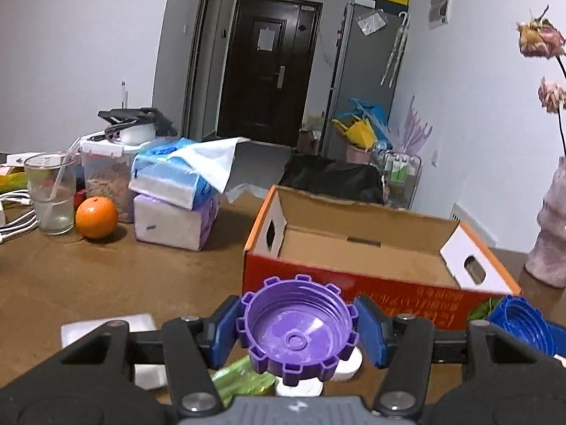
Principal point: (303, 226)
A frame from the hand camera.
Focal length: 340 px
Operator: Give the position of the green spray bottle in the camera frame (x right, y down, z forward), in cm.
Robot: [-4.3, 12.1, 23.5]
